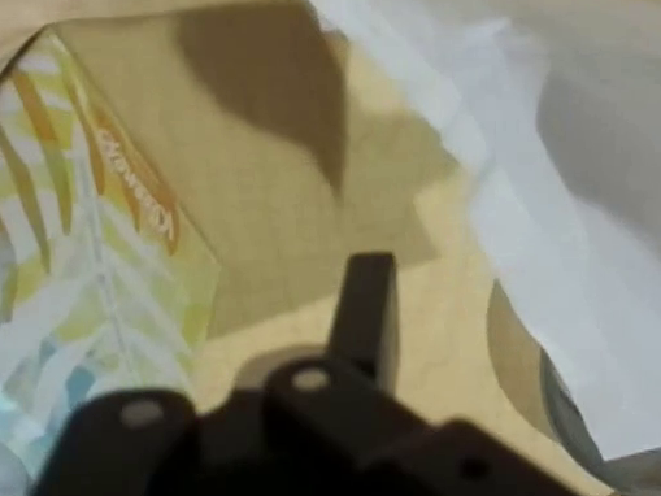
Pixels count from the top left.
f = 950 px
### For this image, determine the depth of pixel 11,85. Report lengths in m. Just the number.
0.295

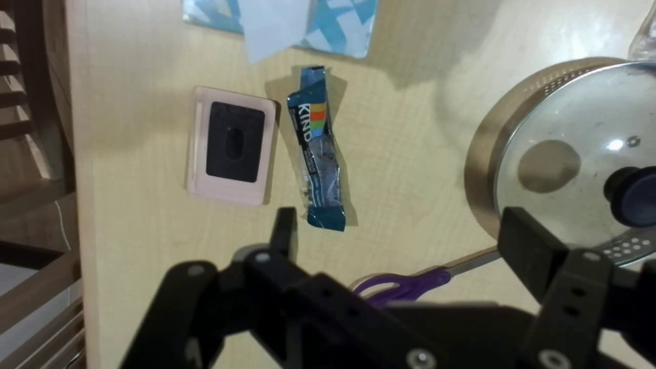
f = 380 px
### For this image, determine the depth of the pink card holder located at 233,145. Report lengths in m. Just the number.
0.371

